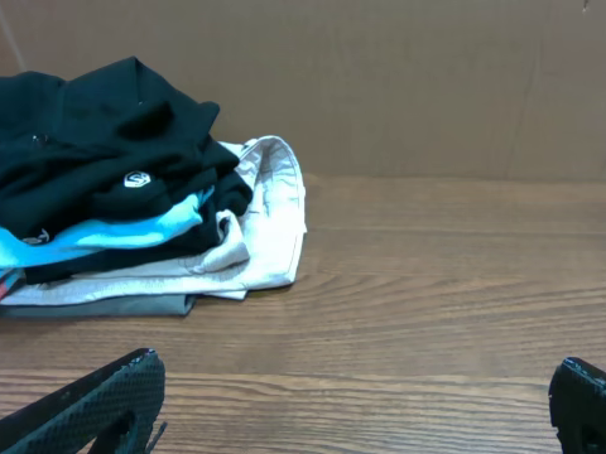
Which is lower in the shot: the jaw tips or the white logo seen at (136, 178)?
In the shot, the jaw tips appear lower than the white logo seen at (136, 178).

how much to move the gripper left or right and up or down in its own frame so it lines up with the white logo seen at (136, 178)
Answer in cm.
To center the white logo seen at (136, 178) on the tool axis, the gripper moves 16.6 centimetres to the left and 2.8 centimetres down.

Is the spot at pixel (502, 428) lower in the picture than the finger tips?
Yes.

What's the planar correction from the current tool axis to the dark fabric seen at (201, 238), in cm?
The gripper should go 13.0 centimetres to the left and 8.3 centimetres down.

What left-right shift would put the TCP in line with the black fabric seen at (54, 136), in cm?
Looks like 22.3 centimetres to the left.

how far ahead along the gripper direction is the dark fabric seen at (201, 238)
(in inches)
That'd be 8.9 inches.

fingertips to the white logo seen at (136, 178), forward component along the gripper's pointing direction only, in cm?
That'd be 21.8 centimetres.

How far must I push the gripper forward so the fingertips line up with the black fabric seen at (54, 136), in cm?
22.5 centimetres along the approach axis.

